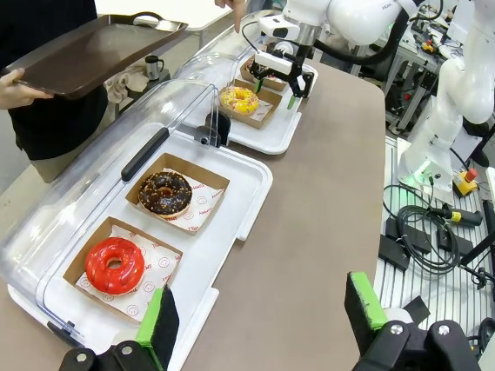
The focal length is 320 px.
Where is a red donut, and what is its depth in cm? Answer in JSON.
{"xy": [119, 281], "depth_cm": 42.1}
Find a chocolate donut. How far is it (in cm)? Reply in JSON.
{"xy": [165, 192], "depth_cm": 53.6}
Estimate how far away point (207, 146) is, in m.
0.634
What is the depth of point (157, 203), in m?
0.517
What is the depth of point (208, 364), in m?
0.402
